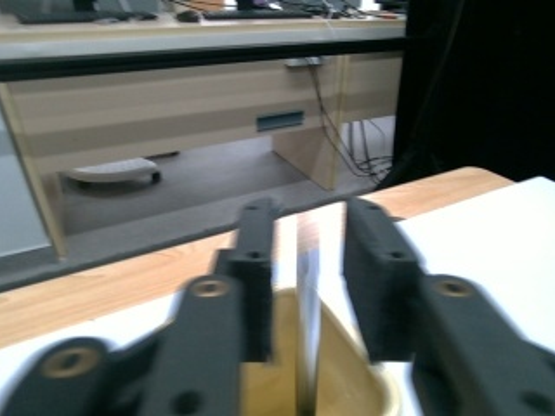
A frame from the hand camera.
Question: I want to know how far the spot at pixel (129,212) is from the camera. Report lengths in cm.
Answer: Around 162.8 cm.

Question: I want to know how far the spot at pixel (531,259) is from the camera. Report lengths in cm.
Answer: Around 38.2 cm.

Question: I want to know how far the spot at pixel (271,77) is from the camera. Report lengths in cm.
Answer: Around 142.5 cm.

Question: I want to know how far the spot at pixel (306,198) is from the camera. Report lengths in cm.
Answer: Around 177.2 cm.

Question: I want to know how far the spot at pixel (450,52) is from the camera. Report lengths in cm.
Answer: Around 129.1 cm.

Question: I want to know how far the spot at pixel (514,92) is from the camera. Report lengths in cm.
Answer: Around 133.6 cm.

